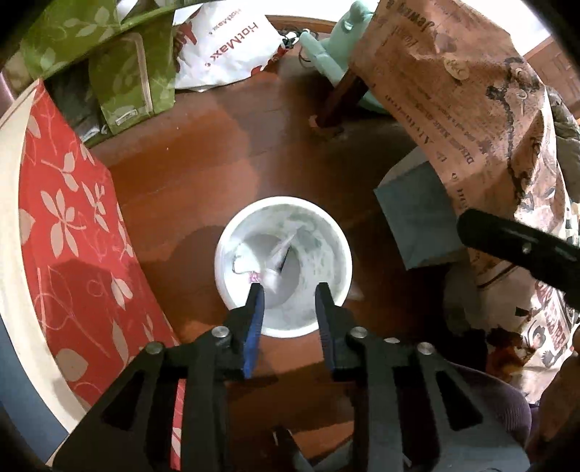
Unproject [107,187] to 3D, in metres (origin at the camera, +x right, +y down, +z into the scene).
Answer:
(-0.357, -0.091, 0.317)

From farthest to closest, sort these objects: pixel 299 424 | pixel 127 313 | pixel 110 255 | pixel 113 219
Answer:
pixel 299 424
pixel 113 219
pixel 110 255
pixel 127 313

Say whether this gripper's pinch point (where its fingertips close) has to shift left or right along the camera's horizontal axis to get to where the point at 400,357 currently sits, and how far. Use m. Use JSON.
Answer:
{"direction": "right", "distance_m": 0.038}

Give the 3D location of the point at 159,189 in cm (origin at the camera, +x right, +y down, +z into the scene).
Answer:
(-28.3, -9.7, 41.3)

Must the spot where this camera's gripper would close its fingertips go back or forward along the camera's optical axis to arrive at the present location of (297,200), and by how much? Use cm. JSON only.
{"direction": "forward", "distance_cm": 17.0}

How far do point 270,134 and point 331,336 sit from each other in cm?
53.1

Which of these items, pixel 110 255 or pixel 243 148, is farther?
pixel 243 148

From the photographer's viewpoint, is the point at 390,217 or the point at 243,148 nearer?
the point at 243,148

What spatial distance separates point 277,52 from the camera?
1.666ft

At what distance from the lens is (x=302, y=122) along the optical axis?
552 mm

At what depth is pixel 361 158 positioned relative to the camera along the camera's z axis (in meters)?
0.58

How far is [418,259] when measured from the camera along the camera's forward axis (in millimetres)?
507

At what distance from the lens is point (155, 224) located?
399 mm

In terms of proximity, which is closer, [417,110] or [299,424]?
[417,110]

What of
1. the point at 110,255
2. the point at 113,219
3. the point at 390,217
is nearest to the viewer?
the point at 110,255

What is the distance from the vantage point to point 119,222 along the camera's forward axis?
1.122ft

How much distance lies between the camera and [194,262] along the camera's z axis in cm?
41.1

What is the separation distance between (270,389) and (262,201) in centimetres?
39.7

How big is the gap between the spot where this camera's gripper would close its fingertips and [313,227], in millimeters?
214

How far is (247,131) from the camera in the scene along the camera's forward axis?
49.9cm

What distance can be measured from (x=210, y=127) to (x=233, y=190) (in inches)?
7.12

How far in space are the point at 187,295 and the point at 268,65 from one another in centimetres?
70.5

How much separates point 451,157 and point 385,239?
36.7 cm

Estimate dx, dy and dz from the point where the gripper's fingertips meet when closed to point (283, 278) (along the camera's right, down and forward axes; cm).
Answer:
(-1.4, 5.4, 31.2)

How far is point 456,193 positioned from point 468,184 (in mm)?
24

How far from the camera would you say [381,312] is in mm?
509

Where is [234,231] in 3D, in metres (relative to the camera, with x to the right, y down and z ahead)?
(-0.072, -0.004, 0.280)
